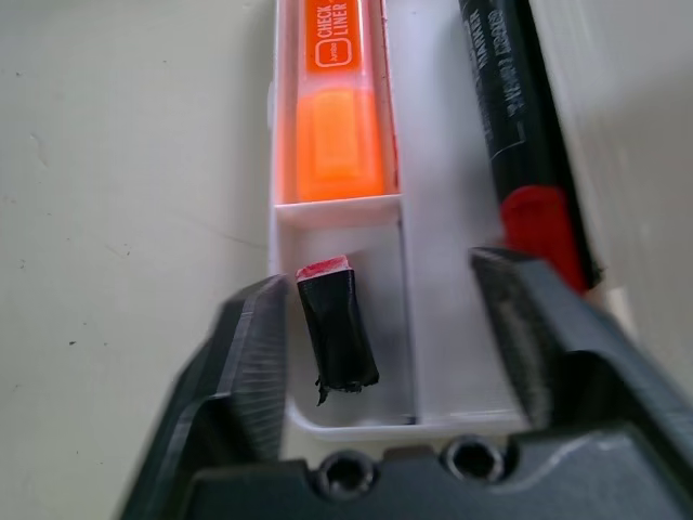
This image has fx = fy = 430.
Along the viewing direction, how far away is the point at (526, 427)? In centimeters, please. Tell me briefly.
Close to 10.7 cm.
Along the viewing direction, how far away is the point at (429, 325)? In centimeters, please. Tell me briefly.
Close to 12.0 cm.
Along the viewing direction, how far away is the point at (445, 352)? In centimeters, please. Tell me briefly.
Close to 11.7 cm.
Along the viewing direction, how far away is the point at (226, 197)? In centimeters, please. Tell me briefly.
Close to 13.9 cm.
